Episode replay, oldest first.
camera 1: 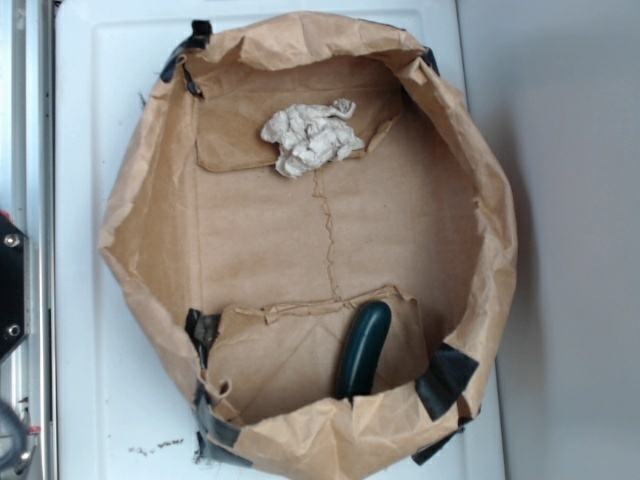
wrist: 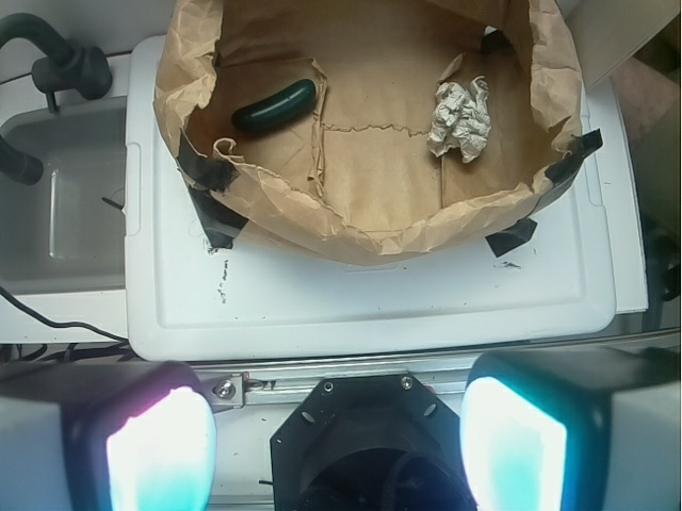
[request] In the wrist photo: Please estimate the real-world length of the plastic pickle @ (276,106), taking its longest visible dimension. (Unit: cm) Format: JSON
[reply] {"estimate_cm": 7.3}
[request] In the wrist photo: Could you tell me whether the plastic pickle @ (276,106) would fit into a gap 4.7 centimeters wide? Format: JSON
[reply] {"estimate": true}
